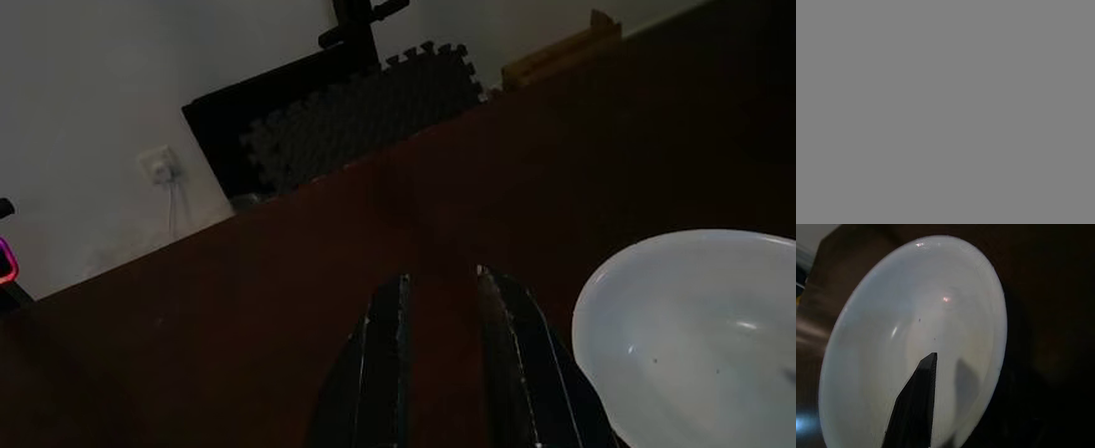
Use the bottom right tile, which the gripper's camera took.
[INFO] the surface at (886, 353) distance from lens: 17.2 centimeters
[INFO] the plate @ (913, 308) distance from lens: 16.6 centimeters
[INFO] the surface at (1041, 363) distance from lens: 10.7 centimeters
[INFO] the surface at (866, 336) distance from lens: 17.3 centimeters
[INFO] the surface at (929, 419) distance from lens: 7.4 centimeters
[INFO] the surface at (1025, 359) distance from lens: 11.3 centimeters
